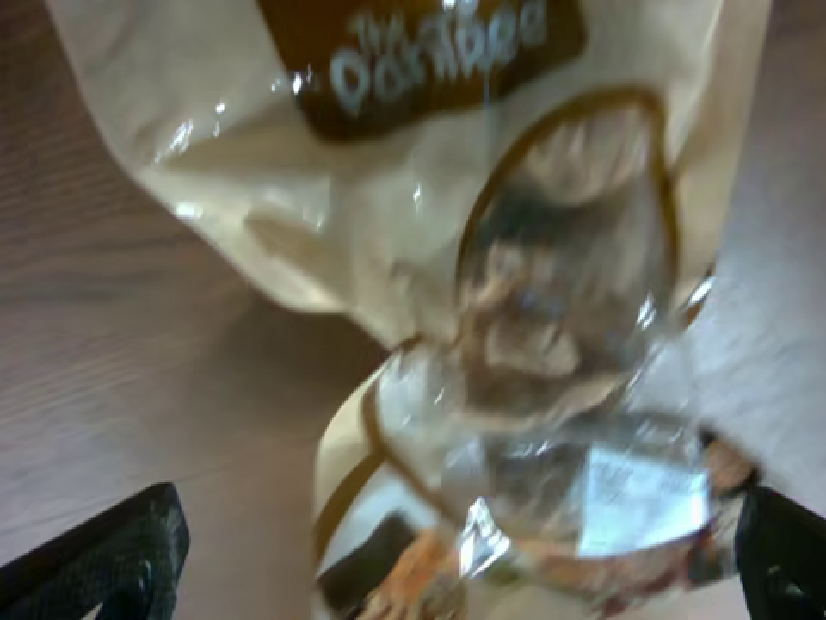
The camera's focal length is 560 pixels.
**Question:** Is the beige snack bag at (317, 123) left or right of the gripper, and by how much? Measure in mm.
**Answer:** 31 millimeters to the left.

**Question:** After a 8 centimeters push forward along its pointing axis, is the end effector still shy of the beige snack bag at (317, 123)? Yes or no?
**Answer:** No.

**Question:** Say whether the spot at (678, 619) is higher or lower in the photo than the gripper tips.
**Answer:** Lower.

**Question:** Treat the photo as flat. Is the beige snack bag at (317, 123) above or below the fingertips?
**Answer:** Above.

